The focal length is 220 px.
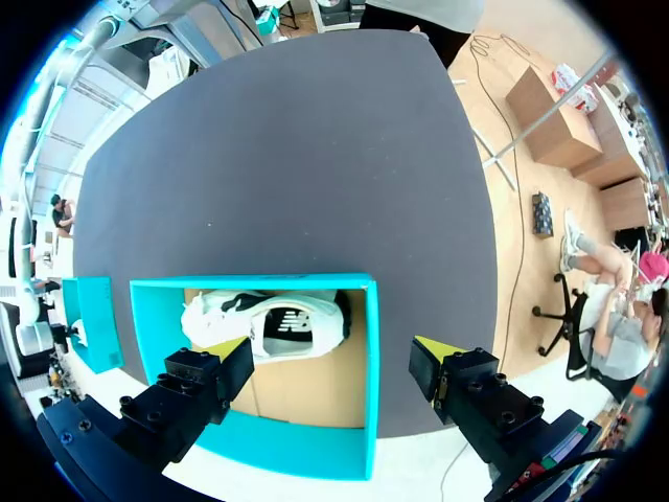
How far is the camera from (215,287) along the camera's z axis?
0.22 metres

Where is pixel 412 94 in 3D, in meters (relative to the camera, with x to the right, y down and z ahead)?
(0.160, -0.325, 0.337)

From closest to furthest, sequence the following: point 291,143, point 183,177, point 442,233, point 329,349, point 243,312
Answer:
point 329,349 → point 243,312 → point 442,233 → point 291,143 → point 183,177

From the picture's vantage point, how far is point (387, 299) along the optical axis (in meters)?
0.33

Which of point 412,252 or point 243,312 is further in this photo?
point 412,252

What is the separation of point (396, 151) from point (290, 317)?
31.9 centimetres

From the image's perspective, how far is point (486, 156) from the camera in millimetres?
1006

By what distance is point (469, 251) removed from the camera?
318 millimetres

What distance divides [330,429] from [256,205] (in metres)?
0.43

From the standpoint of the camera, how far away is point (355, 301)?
0.34 meters

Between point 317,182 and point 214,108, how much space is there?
35.7cm

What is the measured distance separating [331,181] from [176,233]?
0.35m

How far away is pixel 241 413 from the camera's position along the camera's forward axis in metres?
0.35

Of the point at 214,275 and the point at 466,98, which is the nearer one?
the point at 214,275

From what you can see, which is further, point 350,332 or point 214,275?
point 214,275

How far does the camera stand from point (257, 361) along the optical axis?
24.8 centimetres

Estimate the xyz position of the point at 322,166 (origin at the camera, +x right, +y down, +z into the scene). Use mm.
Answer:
(-17, -151, 352)

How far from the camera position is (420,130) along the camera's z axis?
0.33 metres

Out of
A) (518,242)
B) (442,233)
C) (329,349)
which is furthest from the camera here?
(518,242)

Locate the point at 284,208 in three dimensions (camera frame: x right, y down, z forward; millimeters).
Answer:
(-80, -79, 358)

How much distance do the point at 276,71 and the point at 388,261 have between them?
0.50 m

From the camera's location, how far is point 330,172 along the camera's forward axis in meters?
0.35

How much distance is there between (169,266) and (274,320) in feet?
0.97
